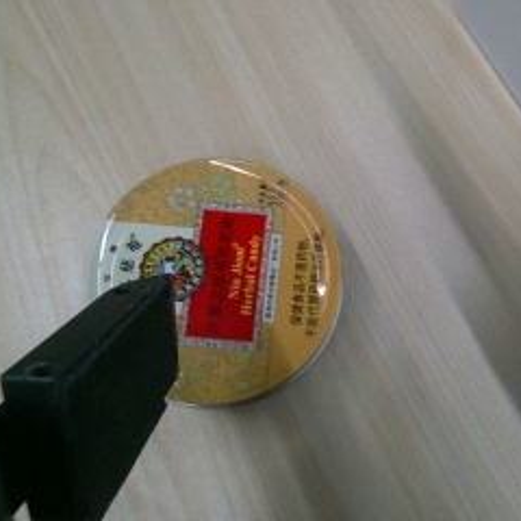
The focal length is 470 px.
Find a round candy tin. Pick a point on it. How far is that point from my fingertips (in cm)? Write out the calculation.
Where the fingertips would meet: at (366, 287), depth ≈ 11.2 cm
Round candy tin: at (220, 224), depth ≈ 13.3 cm
Ahead = object depth - fingertip depth = 13.3 - 11.2 = 2.1 cm
Right of the fingertips ≈ -3.9 cm
Down from the fingertips ≈ -1.6 cm
Total distance = √(ahead² + right² + down²) = √(2.1² + (-3.9)² + (-1.6)²) = 4.7 cm
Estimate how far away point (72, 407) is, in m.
0.060
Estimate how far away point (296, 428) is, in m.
0.141
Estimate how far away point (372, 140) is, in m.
0.170
